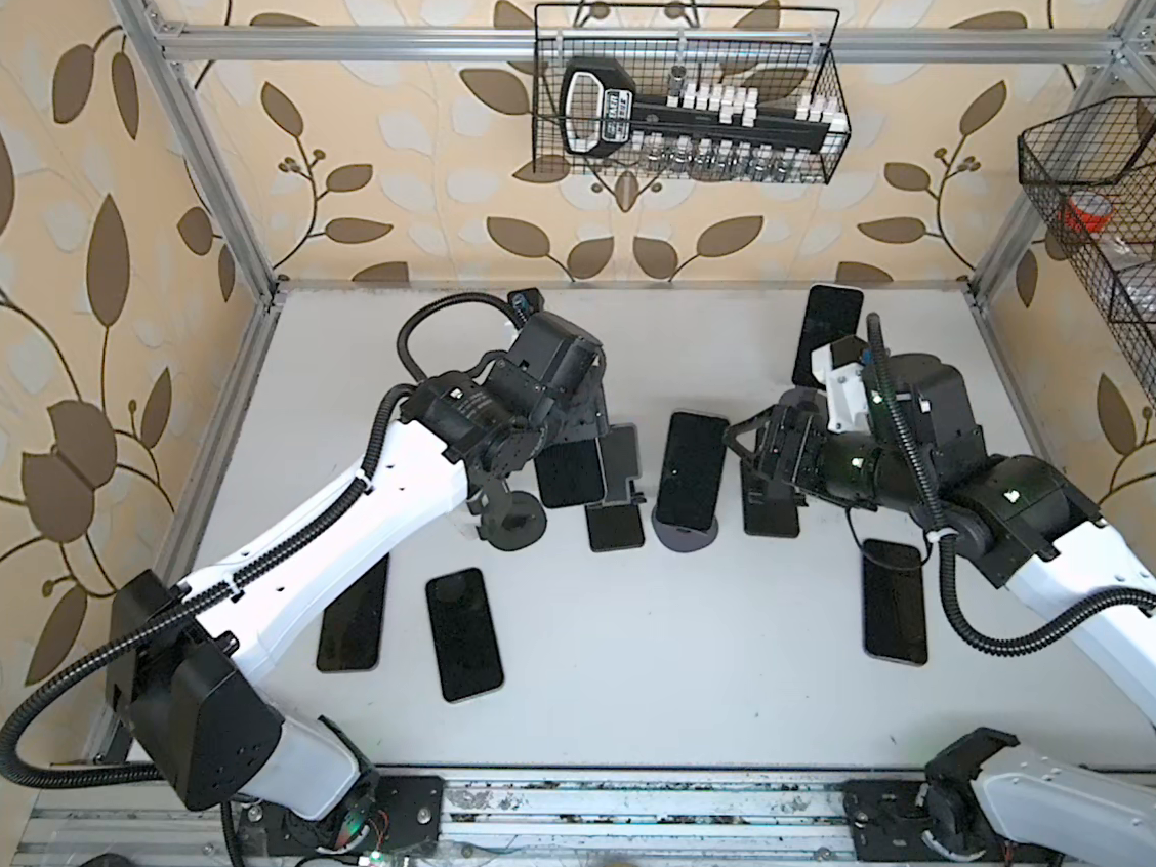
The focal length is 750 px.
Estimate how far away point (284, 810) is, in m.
0.750
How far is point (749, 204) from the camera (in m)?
1.147
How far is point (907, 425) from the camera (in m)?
0.534
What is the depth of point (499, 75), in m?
0.982
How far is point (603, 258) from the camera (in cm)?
123.1
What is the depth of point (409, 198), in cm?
113.5
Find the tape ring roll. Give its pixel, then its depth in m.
(621, 866), 0.734 m
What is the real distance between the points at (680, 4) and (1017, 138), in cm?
42.3
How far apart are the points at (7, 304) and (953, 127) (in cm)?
114.7
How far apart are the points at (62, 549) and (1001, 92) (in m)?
1.257
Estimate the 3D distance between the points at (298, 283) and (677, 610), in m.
0.812
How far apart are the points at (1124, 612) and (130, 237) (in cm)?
103.3
